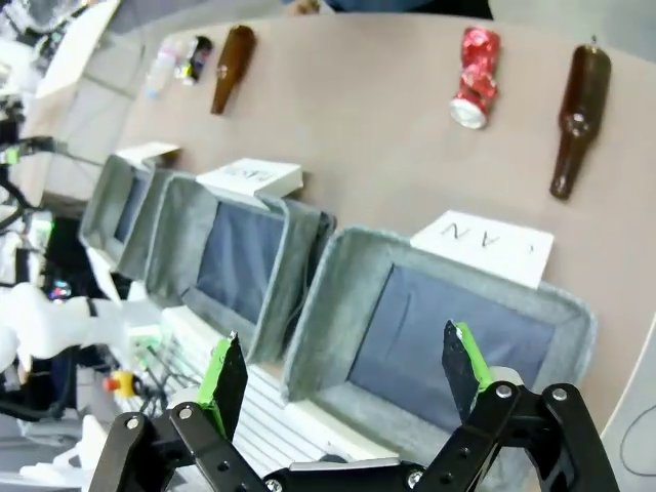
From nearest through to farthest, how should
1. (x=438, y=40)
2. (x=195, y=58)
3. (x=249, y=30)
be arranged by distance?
(x=438, y=40) → (x=249, y=30) → (x=195, y=58)

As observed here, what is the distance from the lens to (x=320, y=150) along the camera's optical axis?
1.801 feet

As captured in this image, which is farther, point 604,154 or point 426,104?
point 426,104

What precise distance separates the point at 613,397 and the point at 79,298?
3.348 feet

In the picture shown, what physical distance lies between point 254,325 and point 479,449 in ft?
1.667

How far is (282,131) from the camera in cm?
59.2

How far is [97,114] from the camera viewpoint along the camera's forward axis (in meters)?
2.060

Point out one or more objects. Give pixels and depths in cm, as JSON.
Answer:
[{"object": "CAN basket", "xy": [339, 268], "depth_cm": 43.0}, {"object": "red can", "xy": [474, 64], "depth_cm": 39.8}]

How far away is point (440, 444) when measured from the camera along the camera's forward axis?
38.2 centimetres

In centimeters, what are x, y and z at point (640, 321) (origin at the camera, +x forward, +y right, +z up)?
(30.4, 34.2, -7.5)

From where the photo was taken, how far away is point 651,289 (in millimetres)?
300

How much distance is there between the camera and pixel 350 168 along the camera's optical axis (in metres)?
0.518

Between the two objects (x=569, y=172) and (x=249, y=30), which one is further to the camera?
(x=249, y=30)

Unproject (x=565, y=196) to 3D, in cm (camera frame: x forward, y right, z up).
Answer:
(34.5, 25.5, 6.1)

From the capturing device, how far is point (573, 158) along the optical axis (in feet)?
1.100

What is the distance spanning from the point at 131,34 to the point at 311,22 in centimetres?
345.8

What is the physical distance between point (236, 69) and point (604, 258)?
0.669 meters

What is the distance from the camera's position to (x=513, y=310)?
377 mm
